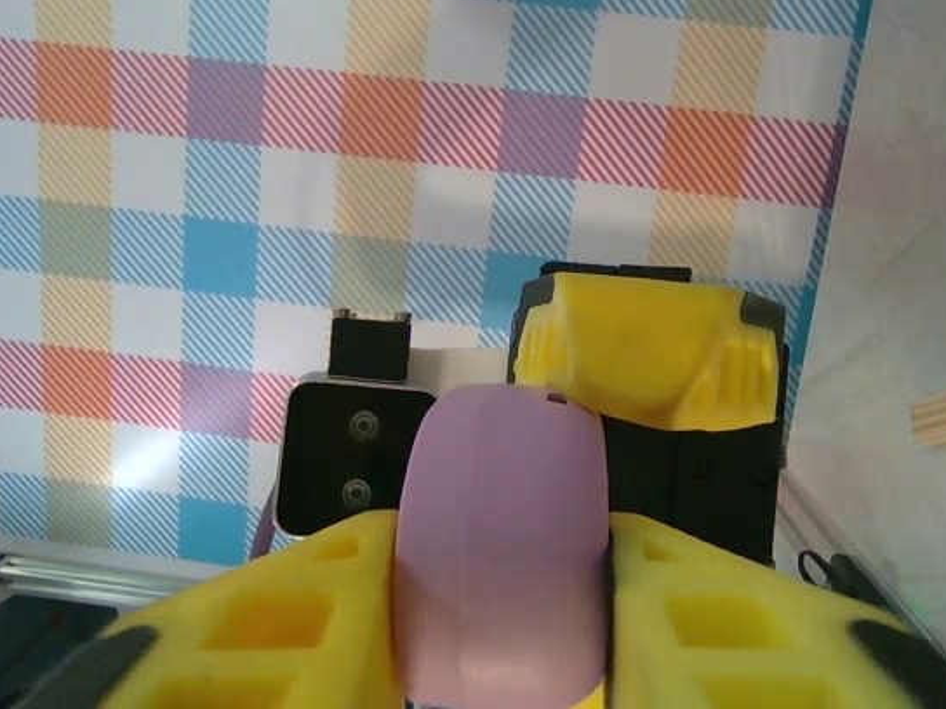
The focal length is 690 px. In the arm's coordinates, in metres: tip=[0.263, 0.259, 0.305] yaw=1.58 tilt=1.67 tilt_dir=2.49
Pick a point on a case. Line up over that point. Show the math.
Case: at (501, 536)
Spot straight below the gripper: right of the picture
Error right in the picture ≈ 0.004 m
Error up in the picture ≈ -0.016 m
Picture right, in the arm's axes = (cos(yaw), sin(yaw)) = (cos(1.58), sin(1.58)) = (-0.009, 1.000)
Picture up, in the arm's axes = (-sin(yaw), cos(yaw)) = (-1.000, -0.009)
Move = error right × picture right + error up × picture up = 0.004 × (-0.009, 1.000) + (-0.016) × (-1.000, -0.009) = (0.016, 0.004) m
Target = tip + move = (0.263, 0.259) + (0.016, 0.004) = (0.279, 0.263) m
Distance to move = √(0.016² + 0.004²) = 0.016 m
Lined up already (within 0.02 m)? 0.016 < 0.02, so yes
